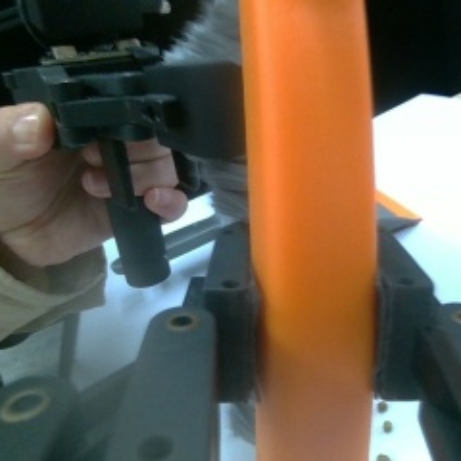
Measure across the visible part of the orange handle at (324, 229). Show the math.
Actual size ≈ 2.3 cm
Opposite edges: (253, 232), (374, 227)
Size in pixels = sqrt((374 - 253)^2 + (232 - 227)^2) = 121 px
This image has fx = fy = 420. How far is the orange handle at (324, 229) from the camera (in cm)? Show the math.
Depth = focal length * actual size / size in pixels = 420 * 2.3 / 121 = 8.0 cm
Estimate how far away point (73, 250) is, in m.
0.221
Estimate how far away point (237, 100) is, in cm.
10.0
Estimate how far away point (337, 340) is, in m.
0.079
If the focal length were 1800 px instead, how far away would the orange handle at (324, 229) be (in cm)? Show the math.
Depth = focal length * actual size / size in pixels = 1800 * 2.3 / 121 = 34.2 cm
